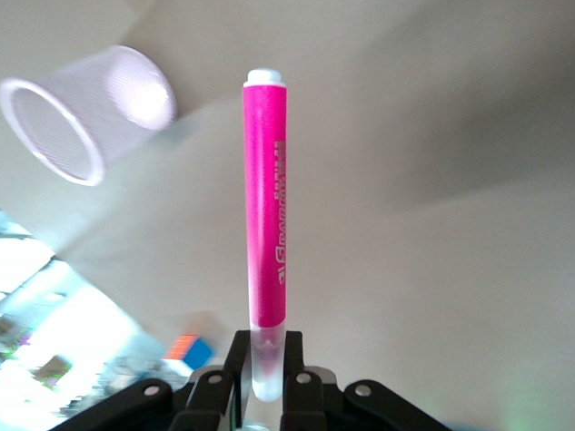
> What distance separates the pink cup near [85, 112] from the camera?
roughly 25.9cm
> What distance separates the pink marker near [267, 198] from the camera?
roughly 12.1cm
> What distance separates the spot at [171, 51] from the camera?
roughly 29.1cm
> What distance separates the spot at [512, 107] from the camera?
roughly 21.0cm
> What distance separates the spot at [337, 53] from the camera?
roughly 23.5cm
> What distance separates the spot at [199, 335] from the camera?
roughly 70.6cm
